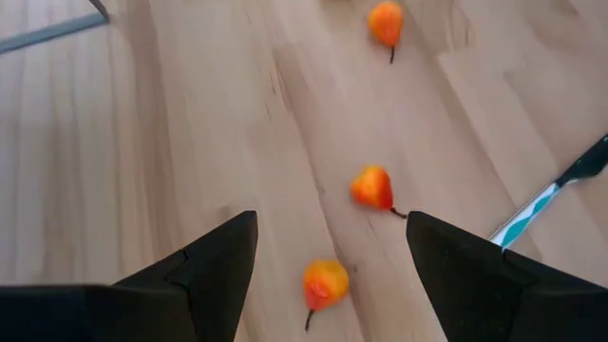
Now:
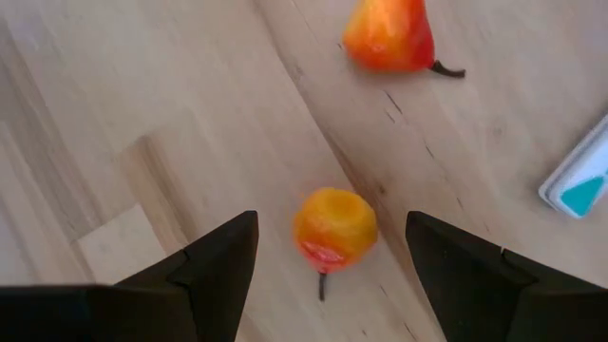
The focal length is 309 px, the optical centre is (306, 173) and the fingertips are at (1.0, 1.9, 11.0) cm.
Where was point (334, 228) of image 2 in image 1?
[327, 276]
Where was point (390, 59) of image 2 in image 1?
[371, 201]
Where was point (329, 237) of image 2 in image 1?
[323, 281]
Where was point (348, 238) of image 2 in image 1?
[333, 285]
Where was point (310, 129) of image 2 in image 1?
[322, 225]
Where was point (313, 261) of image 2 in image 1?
[310, 299]
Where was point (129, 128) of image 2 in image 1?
[219, 196]
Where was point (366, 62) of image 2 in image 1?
[358, 198]
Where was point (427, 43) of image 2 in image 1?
[390, 198]
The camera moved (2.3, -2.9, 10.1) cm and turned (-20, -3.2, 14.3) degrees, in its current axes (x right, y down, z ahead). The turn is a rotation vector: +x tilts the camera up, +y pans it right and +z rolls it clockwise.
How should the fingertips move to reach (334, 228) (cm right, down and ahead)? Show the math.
Same point in image 1: (327, 276)
Lens distortion: small
Without the rotation = (327, 276) rotated by (20, 3.2, -14.3) degrees = (354, 156)
Shift in y = 156 - 228 = -72 px
Pixels from centre = 156 - 173 = -17 px
Depth = (focal length * move down - pixels from centre * move ahead) / shift = (309 * (-2.9) - (-17) * 10.1) / (-72) = (-896.1 - (-171.7)) / (-72) = -724.4 / (-72) = 10.1 cm
Right of the camera = (x - centre x) * depth / focal length = (334 - 306) * 10.1 / 309 = 0.9 cm
Down from the camera = (y - centre y) * depth / focal length = (228 - 173) * 10.1 / 309 = 1.8 cm
Offset = (right, down, depth) - fingertips = (0.9, 1.8, 10.1) - (1.0, 1.9, 11.0) = (-0.1, -0.1, -0.9) cm
Would the fingertips close on that exact spot? yes
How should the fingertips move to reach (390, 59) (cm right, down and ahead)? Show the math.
Same point in image 1: (371, 201)
Lens distortion: small, but the shift is too small to rely on once the turn is undone
Estimated depth ~ 10.5 cm
Right of the camera = (x - centre x) * depth / focal length = (390 - 306) * 10.5 / 309 = 2.9 cm
Down from the camera = (y - centre y) * depth / focal length = (59 - 173) * 10.5 / 309 = -3.9 cm
Offset = (right, down, depth) - fingertips = (2.9, -3.9, 10.5) - (1.0, 1.9, 11.0) = (1.9, -5.8, -0.5) cm
Would the fingertips close on that exact spot? no
